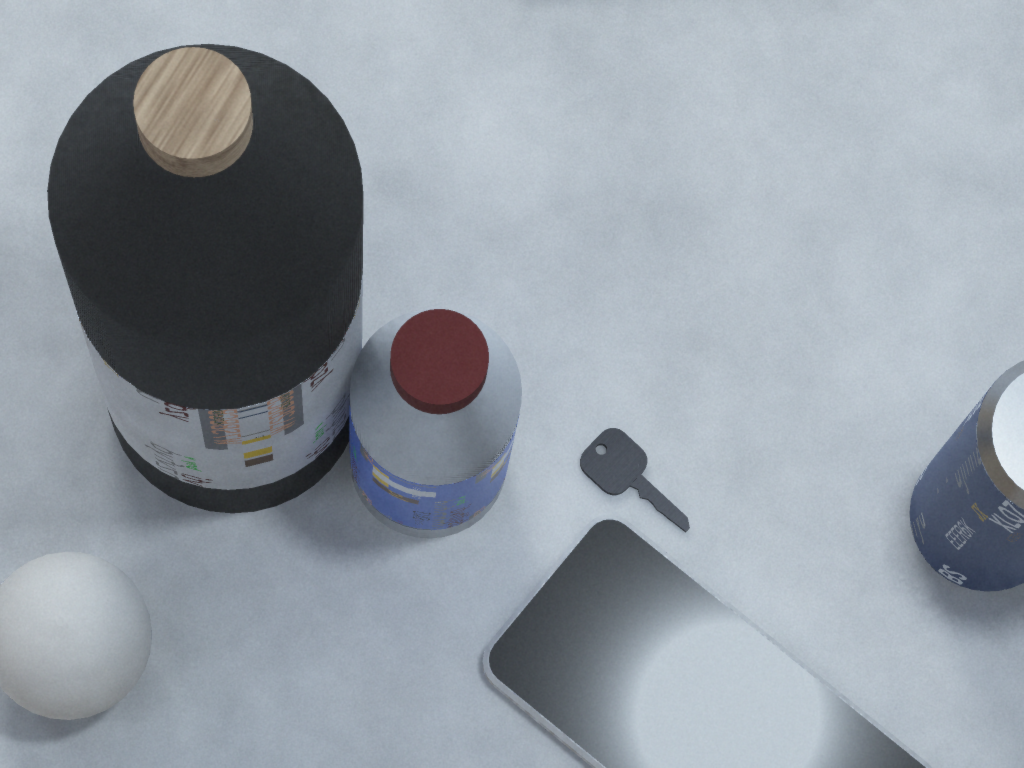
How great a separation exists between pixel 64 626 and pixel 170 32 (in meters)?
0.232

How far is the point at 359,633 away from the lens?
1.118m

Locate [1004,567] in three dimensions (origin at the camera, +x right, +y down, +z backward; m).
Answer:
(0.164, 0.061, -1.084)

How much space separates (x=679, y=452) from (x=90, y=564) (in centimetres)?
21.0

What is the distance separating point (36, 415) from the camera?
1131 mm

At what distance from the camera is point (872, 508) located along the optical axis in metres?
1.137

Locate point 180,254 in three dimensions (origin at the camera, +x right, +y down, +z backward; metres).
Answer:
(-0.089, -0.035, -0.874)

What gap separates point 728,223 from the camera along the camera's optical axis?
1.159m

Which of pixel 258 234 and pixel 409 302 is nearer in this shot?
pixel 258 234

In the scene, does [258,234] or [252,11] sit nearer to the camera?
[258,234]

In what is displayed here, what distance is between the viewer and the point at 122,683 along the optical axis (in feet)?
3.518

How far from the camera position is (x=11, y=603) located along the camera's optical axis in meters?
1.066

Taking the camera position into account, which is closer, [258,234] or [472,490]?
[258,234]

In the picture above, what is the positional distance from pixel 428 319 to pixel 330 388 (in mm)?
46

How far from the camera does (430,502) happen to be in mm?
1068

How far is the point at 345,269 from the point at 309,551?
0.752 ft

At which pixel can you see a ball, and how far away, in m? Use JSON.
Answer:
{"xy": [71, 635], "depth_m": 1.058}

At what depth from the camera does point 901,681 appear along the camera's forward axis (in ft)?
3.685
